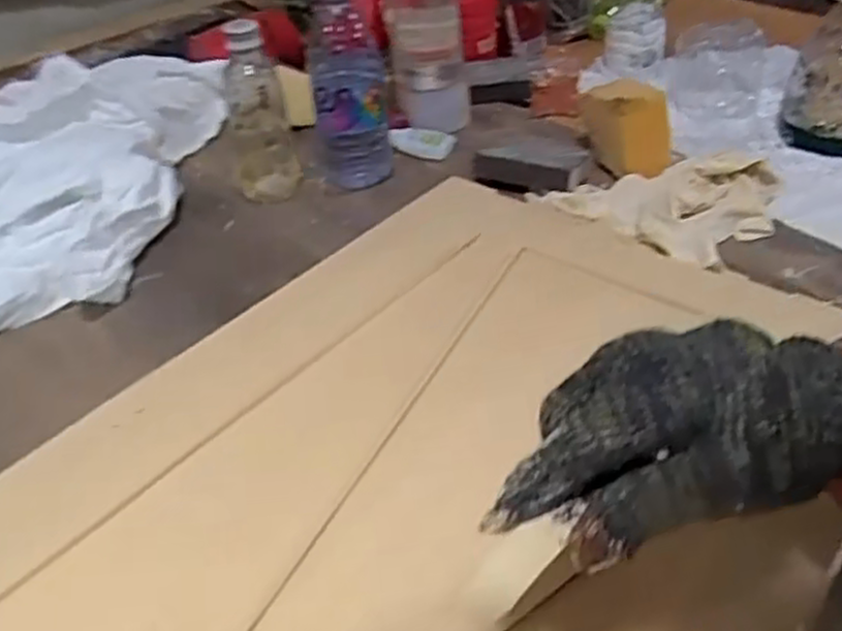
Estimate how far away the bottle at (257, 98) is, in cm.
73.5
